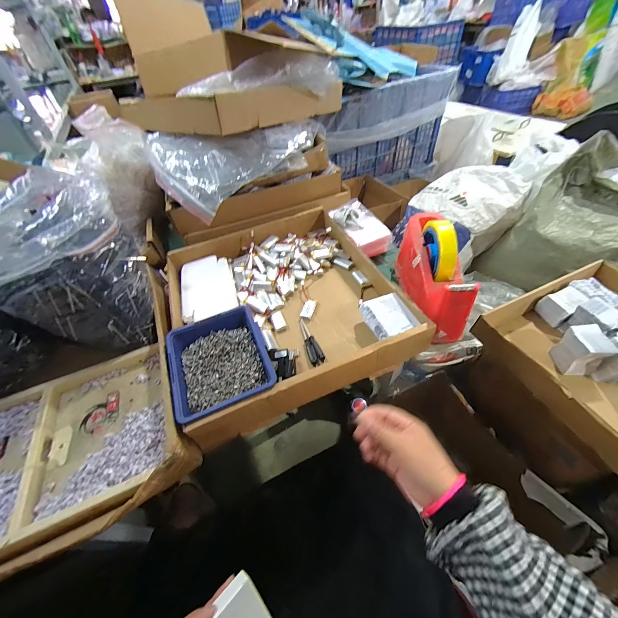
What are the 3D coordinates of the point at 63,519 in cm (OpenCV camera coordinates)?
(-25.4, 21.8, 28.5)

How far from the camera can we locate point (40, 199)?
18.02 inches

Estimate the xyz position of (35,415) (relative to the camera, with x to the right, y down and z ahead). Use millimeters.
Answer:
(-382, 149, 384)

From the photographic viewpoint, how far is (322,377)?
0.349 m

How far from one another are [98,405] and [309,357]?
0.308 m

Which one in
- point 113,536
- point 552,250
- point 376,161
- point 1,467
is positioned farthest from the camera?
point 376,161

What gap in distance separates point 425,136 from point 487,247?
0.736 meters

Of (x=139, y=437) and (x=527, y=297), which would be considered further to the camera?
(x=527, y=297)

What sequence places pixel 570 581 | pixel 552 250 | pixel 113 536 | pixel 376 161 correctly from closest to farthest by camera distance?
pixel 570 581 → pixel 113 536 → pixel 552 250 → pixel 376 161

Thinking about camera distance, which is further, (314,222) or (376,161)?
(376,161)

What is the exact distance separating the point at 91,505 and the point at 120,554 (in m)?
0.360

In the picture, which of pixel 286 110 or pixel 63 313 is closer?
pixel 63 313

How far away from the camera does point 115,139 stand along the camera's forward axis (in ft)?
1.766

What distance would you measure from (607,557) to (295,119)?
1065mm

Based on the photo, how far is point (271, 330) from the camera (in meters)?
0.452

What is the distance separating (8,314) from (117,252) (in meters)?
0.148

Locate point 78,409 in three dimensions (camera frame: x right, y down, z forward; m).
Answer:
(-0.326, 0.142, 0.390)

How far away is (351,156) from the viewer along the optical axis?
1354 mm

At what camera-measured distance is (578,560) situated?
513mm

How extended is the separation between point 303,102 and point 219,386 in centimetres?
60.7

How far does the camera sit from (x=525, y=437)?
65.5 cm

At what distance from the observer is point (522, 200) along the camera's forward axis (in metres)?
0.990

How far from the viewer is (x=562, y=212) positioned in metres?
0.940
